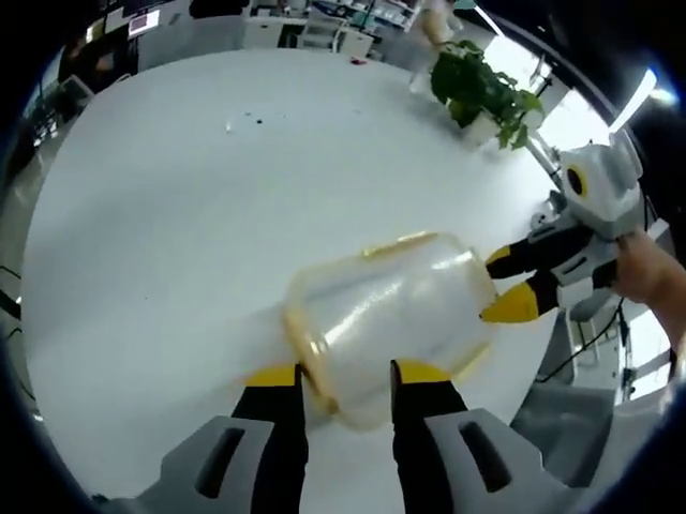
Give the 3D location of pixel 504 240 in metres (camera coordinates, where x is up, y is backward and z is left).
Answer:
(0.035, -0.370, -0.305)

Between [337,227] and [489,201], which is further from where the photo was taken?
[489,201]

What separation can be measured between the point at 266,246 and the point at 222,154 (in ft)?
0.513

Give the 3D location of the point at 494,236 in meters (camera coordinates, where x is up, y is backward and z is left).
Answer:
(0.041, -0.361, -0.272)

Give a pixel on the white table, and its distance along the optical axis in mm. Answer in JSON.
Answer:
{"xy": [161, 214], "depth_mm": 183}

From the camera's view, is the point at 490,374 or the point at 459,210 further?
the point at 459,210

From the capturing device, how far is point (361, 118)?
39.1 cm

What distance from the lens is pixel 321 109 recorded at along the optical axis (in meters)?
0.364

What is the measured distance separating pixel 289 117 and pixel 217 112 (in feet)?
0.435

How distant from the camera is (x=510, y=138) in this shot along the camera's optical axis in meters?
0.503

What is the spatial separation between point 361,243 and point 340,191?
0.252 feet

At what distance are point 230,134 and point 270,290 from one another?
0.806 ft

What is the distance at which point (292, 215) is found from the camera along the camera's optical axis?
9.34 inches

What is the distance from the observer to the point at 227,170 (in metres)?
0.236

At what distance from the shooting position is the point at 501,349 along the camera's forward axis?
0.821ft

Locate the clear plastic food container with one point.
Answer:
(387,311)

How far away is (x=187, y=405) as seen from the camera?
122 millimetres

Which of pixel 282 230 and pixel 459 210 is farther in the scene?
pixel 459 210

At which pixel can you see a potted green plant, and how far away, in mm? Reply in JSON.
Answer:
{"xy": [482, 91], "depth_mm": 378}

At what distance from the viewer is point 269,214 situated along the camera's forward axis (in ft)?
0.750
